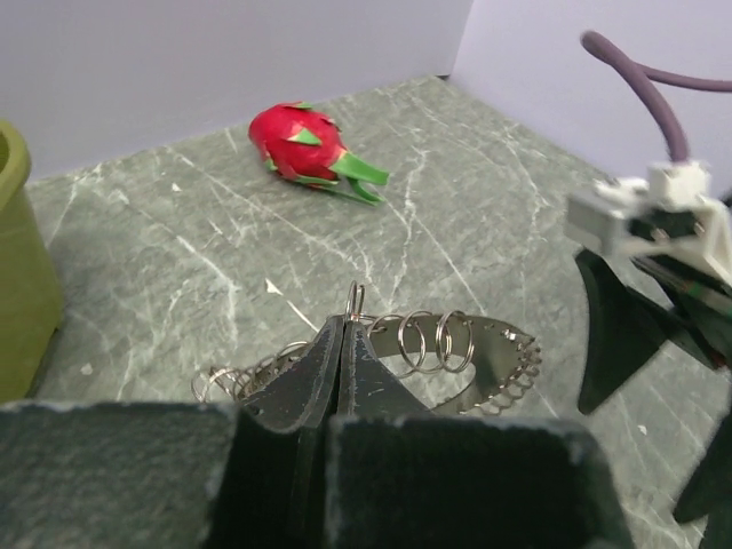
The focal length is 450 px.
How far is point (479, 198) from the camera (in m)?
0.636
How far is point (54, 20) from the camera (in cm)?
43.2
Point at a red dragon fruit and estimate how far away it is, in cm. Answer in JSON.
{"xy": [299, 143], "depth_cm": 52.3}
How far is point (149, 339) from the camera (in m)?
0.398
